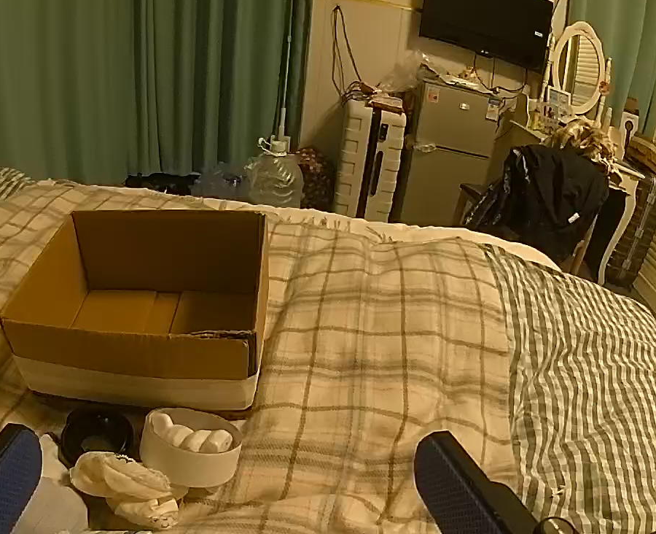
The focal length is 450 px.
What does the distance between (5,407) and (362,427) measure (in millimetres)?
340

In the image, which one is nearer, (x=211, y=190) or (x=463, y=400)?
(x=463, y=400)

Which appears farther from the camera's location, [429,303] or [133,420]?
[429,303]

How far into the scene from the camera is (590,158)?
53.49 inches

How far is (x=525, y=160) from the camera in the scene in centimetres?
140.2

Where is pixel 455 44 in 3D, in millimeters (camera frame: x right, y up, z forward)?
(729, 1171, 2137)

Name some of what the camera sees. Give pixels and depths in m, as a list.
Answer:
- empty cardboard box (151, 307): 0.489 m
- crumpled cream cloth (125, 486): 0.263 m
- black round lid (96, 432): 0.319 m
- white round tub (191, 446): 0.302 m

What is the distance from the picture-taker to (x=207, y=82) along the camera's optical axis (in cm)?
229.2

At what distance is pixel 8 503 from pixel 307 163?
2.198 m

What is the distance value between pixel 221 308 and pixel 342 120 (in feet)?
6.813

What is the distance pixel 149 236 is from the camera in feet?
1.541

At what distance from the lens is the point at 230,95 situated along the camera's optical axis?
233.2 cm

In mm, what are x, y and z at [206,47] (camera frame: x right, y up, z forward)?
(-605, 1215, 2198)

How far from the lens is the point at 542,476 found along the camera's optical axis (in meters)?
0.368

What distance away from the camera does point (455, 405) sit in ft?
1.366

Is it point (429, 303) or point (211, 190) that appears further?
point (211, 190)

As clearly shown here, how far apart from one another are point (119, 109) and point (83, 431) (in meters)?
2.210

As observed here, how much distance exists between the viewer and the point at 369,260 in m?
0.597
